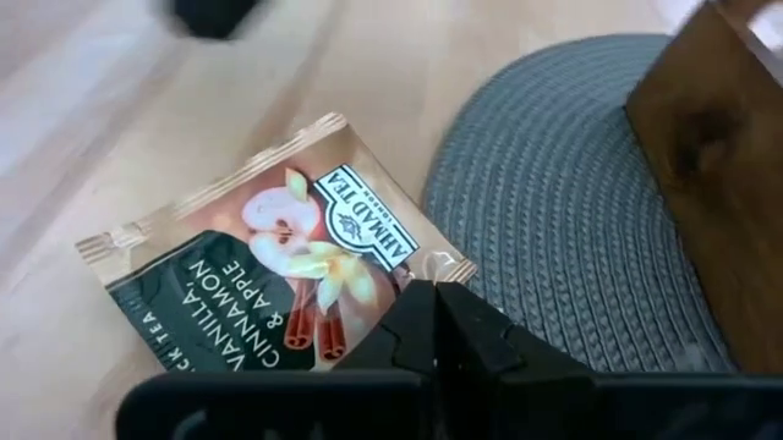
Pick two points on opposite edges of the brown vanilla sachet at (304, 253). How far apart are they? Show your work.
Actual size ≈ 7.3 cm
Edge pixels: (143, 336), (409, 200)
Size in the image = sqrt((409 - 143)^2 + (336 - 200)^2) = 299 px
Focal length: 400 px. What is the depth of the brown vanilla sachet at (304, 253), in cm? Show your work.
Distance from the camera = focal length * actual size / size in the image = 400 * 7.3 / 299 = 9.8 cm
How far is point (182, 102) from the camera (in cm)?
13.4
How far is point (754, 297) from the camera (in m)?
0.11
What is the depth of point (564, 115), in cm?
15.8
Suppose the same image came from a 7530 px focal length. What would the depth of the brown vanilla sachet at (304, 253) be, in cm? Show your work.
Distance from the camera = focal length * actual size / size in the image = 7530 * 7.3 / 299 = 183.8 cm
